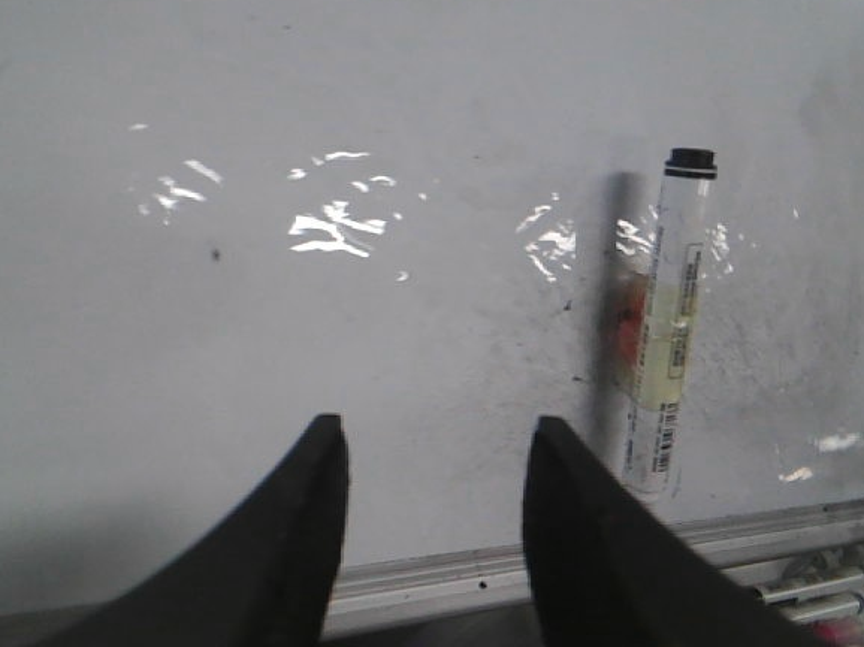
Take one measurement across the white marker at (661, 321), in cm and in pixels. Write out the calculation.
Actual span ≈ 1.5 cm
Opposite edges: (644, 319), (693, 326)
Apparent span = √((693 − 644)² + (326 − 319)²) = 49 px
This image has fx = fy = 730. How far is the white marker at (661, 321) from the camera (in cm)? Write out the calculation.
Distance from the camera = focal length × actual span ÷ apparent span = 730 × 1.5 ÷ 49 = 22.3 cm
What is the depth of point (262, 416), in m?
0.207
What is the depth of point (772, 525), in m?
0.309
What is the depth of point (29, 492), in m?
0.184
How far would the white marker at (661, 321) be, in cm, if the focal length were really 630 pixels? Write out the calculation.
Distance from the camera = focal length × actual span ÷ apparent span = 630 × 1.5 ÷ 49 = 19.3 cm
